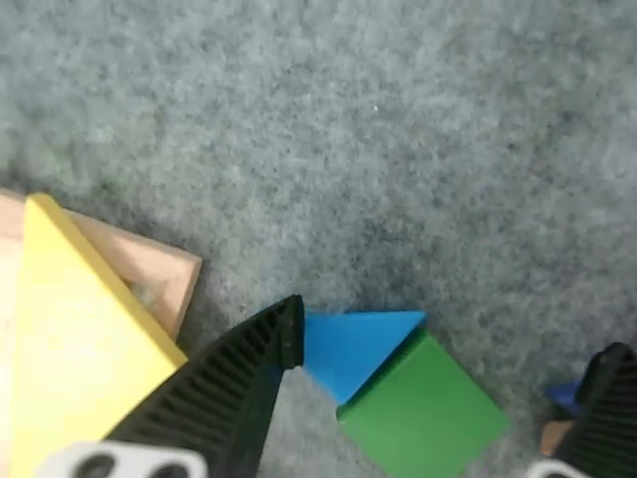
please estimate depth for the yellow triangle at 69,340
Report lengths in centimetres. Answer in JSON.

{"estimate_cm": 11.6}

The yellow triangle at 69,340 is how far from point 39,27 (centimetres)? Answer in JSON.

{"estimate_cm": 8.2}

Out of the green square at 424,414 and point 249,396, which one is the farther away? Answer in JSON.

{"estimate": "green square at 424,414"}

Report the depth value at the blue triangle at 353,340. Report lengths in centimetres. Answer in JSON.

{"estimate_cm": 12.4}

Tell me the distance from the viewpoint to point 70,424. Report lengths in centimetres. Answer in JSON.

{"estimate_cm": 12.4}

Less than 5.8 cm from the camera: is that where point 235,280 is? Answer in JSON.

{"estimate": false}

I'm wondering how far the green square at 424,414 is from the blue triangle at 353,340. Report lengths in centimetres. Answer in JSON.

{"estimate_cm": 2.9}

